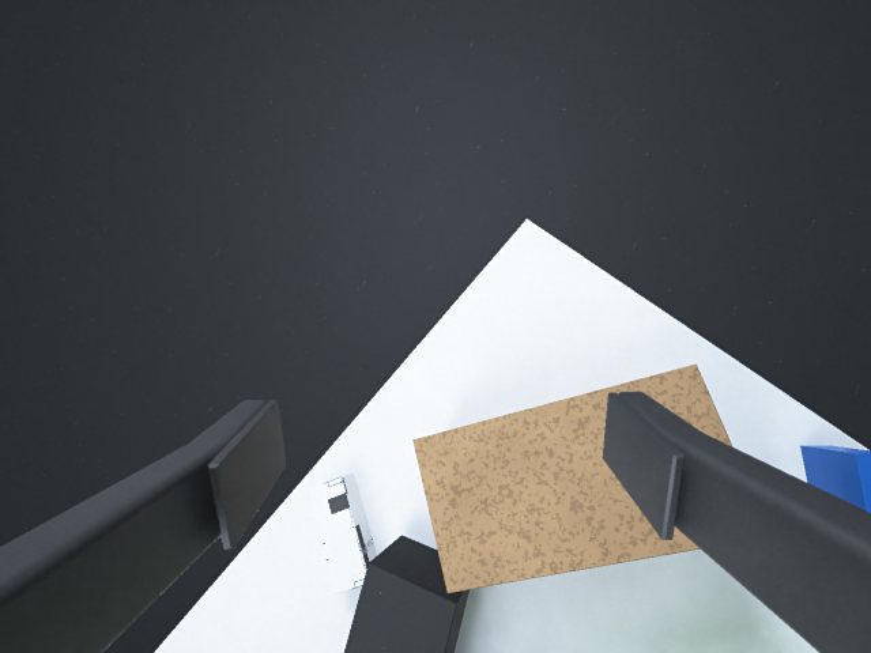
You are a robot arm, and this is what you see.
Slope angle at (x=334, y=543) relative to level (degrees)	0
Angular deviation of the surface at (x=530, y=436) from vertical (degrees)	90
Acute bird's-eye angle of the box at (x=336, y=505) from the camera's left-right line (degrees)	69
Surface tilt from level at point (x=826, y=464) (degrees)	90
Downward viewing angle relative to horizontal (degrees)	70
